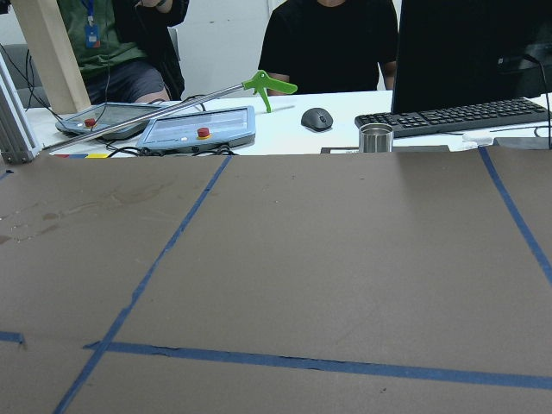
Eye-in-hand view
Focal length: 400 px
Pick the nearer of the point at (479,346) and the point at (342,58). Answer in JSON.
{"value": "point at (479,346)"}
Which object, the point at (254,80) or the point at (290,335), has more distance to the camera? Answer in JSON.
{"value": "point at (254,80)"}
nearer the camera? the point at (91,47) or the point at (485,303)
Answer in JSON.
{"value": "point at (485,303)"}
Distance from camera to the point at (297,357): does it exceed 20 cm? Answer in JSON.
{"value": true}
